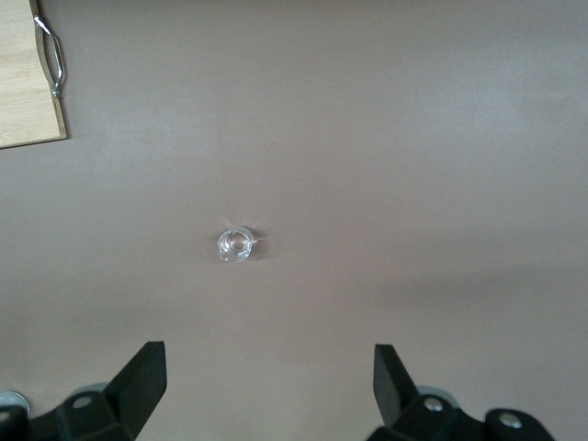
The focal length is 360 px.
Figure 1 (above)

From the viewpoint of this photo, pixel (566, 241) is 0.564 m away.
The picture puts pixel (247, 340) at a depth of 0.600 m.
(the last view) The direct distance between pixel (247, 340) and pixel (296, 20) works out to 0.511 m.
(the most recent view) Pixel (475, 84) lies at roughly 0.532 m from the camera.
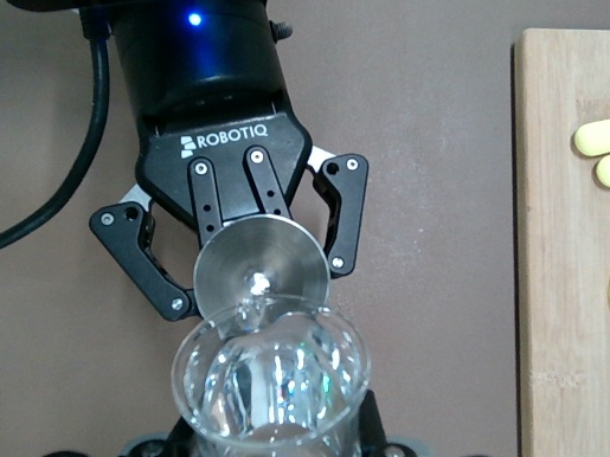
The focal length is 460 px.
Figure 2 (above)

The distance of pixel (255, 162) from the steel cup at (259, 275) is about 0.054 m.
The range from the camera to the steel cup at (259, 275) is 0.177 m.
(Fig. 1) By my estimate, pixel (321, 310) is 0.589 m from the camera.
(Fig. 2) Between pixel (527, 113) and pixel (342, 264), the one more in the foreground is pixel (342, 264).
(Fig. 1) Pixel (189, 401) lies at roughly 0.619 m from the camera.
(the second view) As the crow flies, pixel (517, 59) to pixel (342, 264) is 0.228 m.
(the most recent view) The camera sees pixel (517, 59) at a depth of 0.326 m.
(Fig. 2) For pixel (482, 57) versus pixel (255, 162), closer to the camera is pixel (255, 162).
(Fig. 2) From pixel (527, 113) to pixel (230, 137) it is 0.215 m.
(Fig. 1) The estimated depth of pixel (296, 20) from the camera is 0.523 m.
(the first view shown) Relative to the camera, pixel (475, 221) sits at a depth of 0.562 m.
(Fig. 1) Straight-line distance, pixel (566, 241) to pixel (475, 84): 0.291 m.
